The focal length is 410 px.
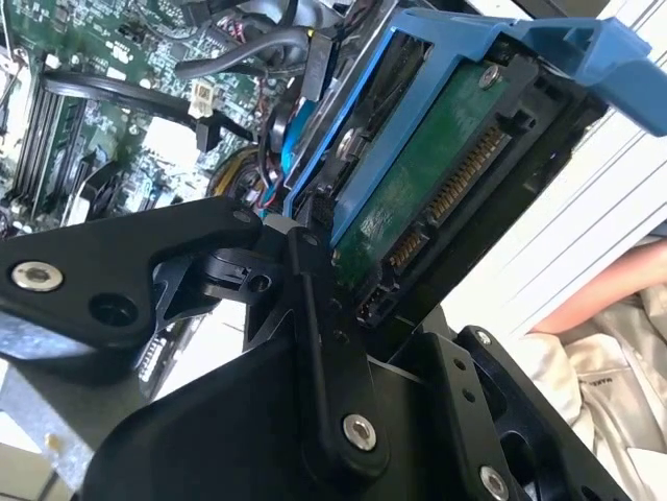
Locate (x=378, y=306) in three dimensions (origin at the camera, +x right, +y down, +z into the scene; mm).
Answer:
(12, 15, 107)

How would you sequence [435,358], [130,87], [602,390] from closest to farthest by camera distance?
[435,358]
[130,87]
[602,390]

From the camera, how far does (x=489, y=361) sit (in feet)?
0.357

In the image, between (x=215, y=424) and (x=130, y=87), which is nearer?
(x=215, y=424)

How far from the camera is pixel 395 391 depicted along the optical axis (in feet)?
0.281

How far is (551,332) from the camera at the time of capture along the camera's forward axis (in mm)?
646

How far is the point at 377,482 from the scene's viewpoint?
65mm

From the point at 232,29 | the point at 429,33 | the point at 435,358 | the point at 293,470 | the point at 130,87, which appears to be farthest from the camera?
the point at 232,29

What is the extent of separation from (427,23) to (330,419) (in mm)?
124

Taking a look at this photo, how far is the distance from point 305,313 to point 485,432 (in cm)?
4.1

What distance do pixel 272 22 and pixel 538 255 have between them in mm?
347

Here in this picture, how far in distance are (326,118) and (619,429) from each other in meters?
0.592

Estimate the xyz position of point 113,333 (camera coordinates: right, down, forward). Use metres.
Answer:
(-0.033, 0.013, 0.062)

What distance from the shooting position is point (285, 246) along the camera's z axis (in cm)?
10.9

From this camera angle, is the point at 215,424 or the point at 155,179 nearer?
the point at 215,424

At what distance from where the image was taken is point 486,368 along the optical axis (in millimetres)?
109

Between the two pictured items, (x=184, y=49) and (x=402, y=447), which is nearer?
(x=402, y=447)

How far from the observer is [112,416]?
61mm

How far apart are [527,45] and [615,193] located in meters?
0.392

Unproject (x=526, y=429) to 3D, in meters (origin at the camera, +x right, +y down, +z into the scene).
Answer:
(0.045, 0.042, 0.095)

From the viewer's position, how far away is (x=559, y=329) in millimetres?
643

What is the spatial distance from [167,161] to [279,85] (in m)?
0.121

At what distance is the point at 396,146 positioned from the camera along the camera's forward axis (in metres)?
0.118
